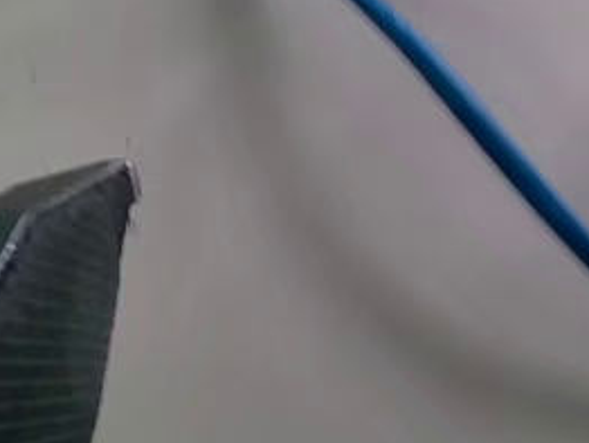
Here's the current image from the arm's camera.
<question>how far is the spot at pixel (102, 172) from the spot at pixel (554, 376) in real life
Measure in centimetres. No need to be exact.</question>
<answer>That's roughly 9 cm.</answer>
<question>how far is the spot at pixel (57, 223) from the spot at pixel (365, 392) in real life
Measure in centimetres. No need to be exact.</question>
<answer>That's roughly 8 cm.</answer>
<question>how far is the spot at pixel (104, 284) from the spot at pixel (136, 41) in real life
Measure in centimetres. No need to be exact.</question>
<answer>That's roughly 10 cm.</answer>
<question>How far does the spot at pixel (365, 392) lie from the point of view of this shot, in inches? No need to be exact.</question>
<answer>Looks like 6 in.</answer>
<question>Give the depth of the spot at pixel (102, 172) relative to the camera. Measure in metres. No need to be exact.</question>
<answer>About 0.09 m.</answer>
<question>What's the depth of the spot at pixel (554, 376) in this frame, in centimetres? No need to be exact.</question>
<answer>15 cm or so.</answer>
